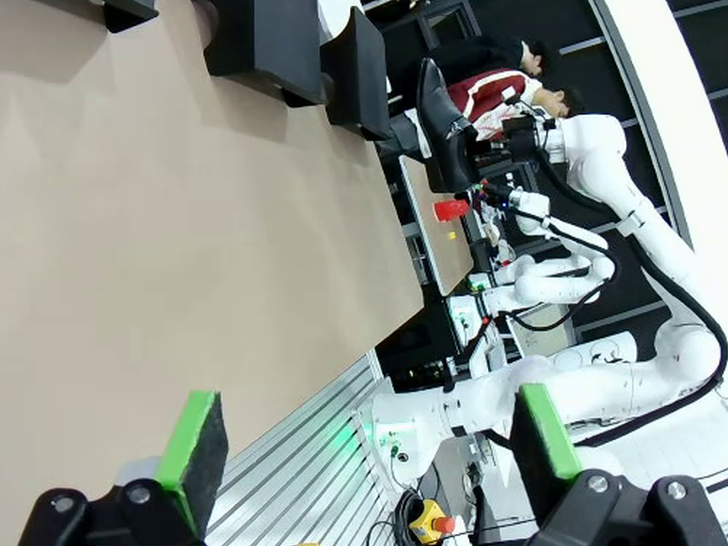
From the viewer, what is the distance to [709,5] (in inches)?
131.89

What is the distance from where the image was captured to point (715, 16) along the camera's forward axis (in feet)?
11.015

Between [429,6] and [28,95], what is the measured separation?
4.923m

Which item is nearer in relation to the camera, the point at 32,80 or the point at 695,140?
the point at 32,80

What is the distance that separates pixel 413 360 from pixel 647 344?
2.923 metres

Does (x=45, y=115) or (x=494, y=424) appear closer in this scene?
(x=45, y=115)

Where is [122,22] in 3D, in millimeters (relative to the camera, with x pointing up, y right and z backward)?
(231, -226, -416)

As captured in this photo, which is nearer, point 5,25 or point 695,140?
point 5,25

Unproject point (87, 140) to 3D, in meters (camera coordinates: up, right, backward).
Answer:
(0.104, -0.222, -0.373)

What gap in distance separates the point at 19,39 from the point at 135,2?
10.4 cm

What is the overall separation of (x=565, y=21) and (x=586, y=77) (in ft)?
1.847

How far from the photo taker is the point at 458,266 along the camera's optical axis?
249.3cm

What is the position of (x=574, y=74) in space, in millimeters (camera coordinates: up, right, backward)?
(1717, 1834, -4112)

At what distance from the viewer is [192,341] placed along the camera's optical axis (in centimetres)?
43.5

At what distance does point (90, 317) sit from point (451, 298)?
6.063 ft

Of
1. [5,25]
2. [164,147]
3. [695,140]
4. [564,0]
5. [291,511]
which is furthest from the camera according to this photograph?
[564,0]

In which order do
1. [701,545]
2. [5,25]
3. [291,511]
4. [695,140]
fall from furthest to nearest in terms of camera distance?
[695,140]
[291,511]
[5,25]
[701,545]

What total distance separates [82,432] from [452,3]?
5002mm

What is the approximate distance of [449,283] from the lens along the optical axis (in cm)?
220.3

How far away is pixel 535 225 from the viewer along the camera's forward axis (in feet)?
6.815

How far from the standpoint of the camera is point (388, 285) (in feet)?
3.377

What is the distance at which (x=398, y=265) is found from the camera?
3.722 feet

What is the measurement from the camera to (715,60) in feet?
11.241
